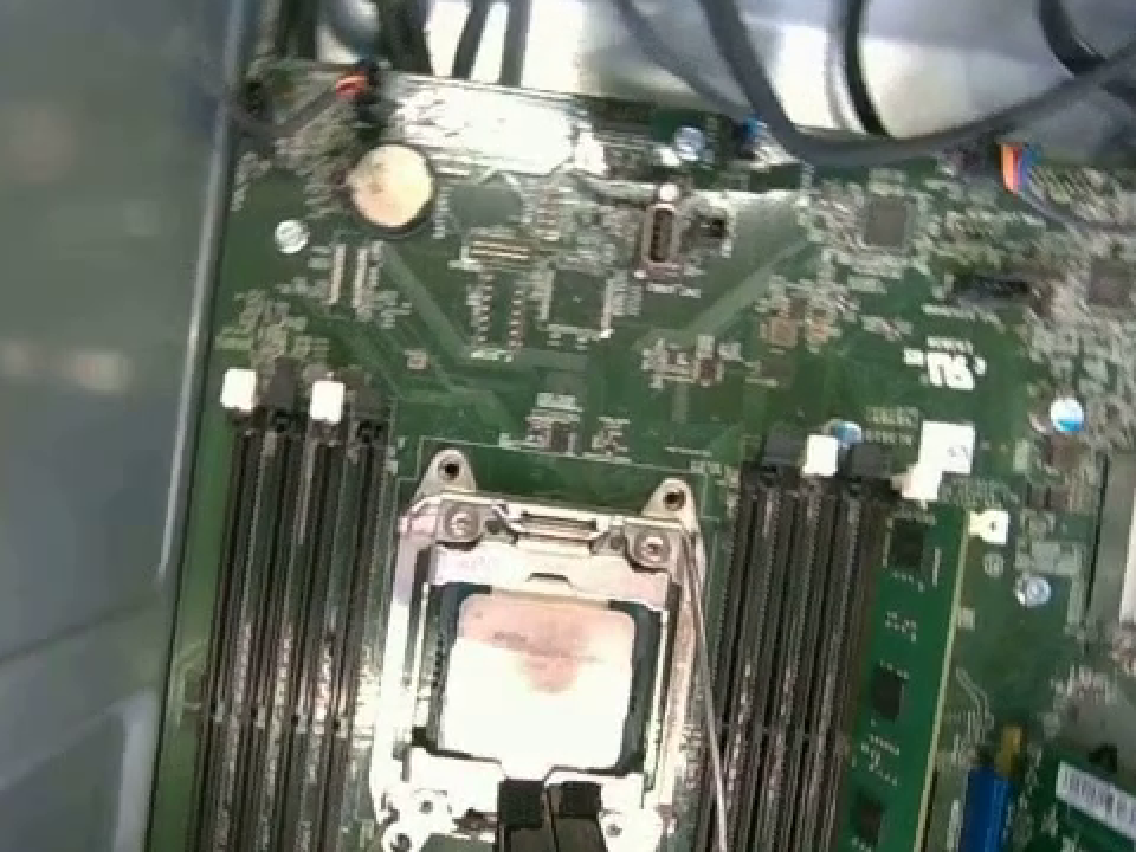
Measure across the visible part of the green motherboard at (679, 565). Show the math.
Physical size ≈ 22.6 cm
Edge pixels: (191, 507), (1093, 615)
Size in the image = sqrt((1093 - 191)^2 + (615 - 507)^2) = 908 px
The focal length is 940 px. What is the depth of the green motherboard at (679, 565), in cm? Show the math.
Depth = focal length * physical size / size in the image = 940 * 22.6 / 908 = 23.4 cm
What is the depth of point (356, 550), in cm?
23.0
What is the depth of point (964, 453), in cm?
23.3
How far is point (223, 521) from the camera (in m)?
0.23
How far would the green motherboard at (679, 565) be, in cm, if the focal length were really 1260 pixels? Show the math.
Depth = focal length * physical size / size in the image = 1260 * 22.6 / 908 = 31.4 cm
